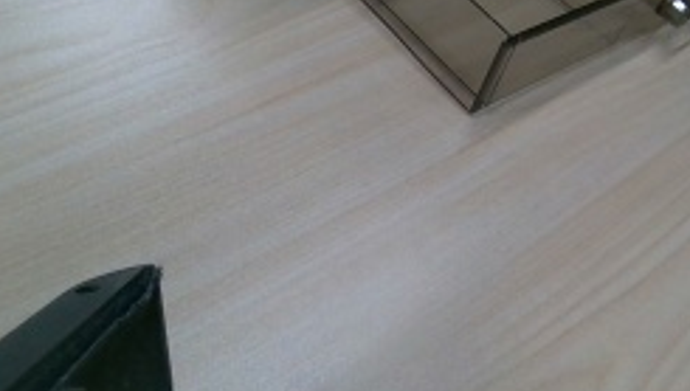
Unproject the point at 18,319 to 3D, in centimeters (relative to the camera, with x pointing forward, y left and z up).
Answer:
(14.3, 7.4, -2.8)

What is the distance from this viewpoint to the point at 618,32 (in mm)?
232

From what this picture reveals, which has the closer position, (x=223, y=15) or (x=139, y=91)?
(x=139, y=91)

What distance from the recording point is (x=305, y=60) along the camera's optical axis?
206mm

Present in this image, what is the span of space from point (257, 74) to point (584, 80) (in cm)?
11.8

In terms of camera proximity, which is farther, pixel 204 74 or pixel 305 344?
pixel 204 74

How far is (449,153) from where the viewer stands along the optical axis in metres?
0.192

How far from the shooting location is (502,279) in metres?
0.167

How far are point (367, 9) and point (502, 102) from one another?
0.197 ft

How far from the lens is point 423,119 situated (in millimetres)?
199

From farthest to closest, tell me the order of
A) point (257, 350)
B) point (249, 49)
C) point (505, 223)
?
point (249, 49) > point (505, 223) > point (257, 350)

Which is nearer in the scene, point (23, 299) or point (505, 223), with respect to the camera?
point (23, 299)

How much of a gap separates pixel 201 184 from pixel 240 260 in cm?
2.6

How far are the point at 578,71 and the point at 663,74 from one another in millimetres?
37

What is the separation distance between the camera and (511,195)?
0.185 m

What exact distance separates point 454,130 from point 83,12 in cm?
12.3

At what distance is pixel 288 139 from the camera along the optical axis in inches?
7.30

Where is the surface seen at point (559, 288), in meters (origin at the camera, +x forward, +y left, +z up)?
(0.167, -0.061, -0.026)

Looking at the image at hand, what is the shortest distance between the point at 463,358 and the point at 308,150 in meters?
0.076

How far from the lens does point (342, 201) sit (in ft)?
0.573

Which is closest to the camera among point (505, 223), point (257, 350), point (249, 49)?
point (257, 350)

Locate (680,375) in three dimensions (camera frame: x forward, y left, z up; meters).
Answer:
(0.156, -0.091, -0.049)

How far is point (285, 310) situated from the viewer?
0.152 meters
